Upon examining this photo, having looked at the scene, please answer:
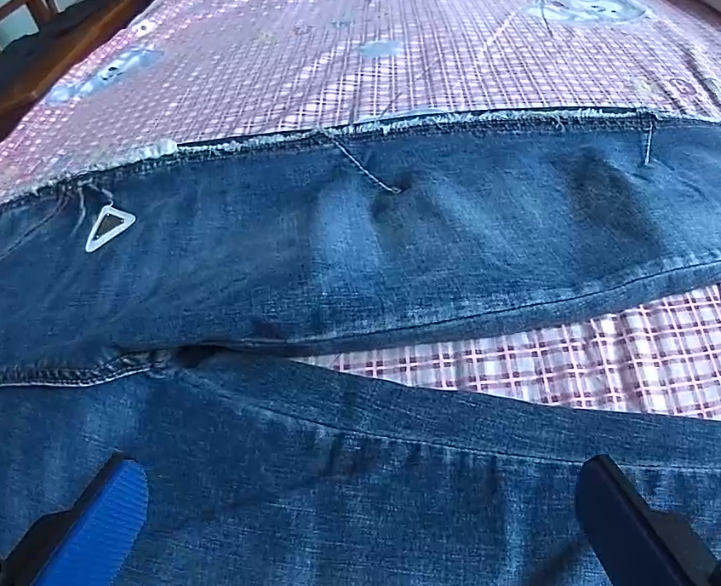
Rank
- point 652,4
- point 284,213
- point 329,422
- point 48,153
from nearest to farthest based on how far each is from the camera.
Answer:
point 329,422 < point 284,213 < point 48,153 < point 652,4

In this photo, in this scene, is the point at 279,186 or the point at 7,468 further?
the point at 279,186

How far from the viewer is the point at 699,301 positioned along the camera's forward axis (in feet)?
0.82

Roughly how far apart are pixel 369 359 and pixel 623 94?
35.1cm

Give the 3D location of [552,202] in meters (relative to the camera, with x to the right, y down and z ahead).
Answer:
(0.121, -0.058, 0.314)

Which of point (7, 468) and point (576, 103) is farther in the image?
point (576, 103)

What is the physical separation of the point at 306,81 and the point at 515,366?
0.36 m

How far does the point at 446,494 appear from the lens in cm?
19.9

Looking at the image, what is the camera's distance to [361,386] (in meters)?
0.24

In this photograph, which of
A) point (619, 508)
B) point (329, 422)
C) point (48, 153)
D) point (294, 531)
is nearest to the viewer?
point (619, 508)

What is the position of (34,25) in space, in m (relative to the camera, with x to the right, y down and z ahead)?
(-1.082, -0.901, 1.338)

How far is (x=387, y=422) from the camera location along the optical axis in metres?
0.23

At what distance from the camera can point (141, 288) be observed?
0.950 feet

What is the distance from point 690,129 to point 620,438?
29.3 centimetres

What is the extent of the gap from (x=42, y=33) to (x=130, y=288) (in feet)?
4.15

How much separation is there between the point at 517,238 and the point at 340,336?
0.12m

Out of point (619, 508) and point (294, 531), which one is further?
point (294, 531)

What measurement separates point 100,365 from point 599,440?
23.5 centimetres

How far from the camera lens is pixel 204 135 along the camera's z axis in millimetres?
443

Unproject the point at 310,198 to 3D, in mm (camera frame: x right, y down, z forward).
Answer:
(-33, -62, 337)

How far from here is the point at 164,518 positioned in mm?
206

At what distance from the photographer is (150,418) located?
241 mm

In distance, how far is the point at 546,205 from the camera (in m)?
0.31
